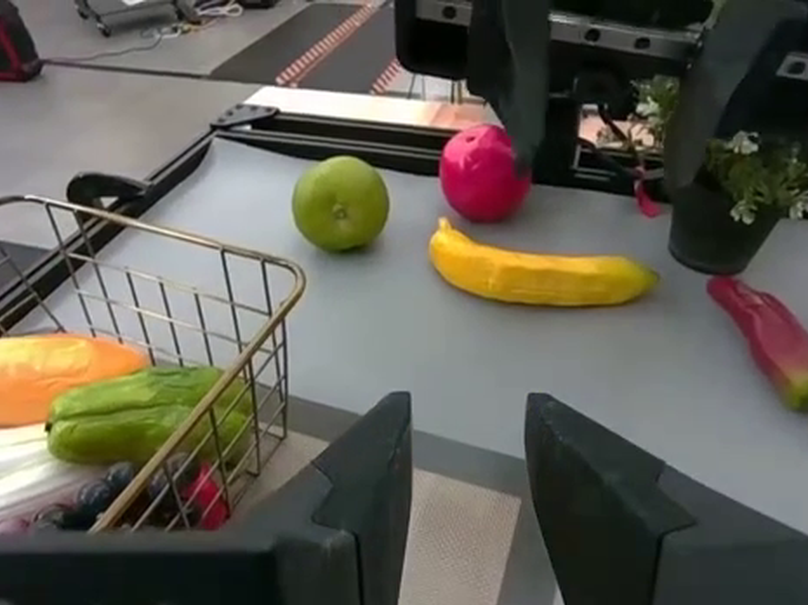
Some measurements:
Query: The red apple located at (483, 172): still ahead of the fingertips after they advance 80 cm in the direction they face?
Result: Nope.
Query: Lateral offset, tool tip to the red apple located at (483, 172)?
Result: Right: 0.04 m.
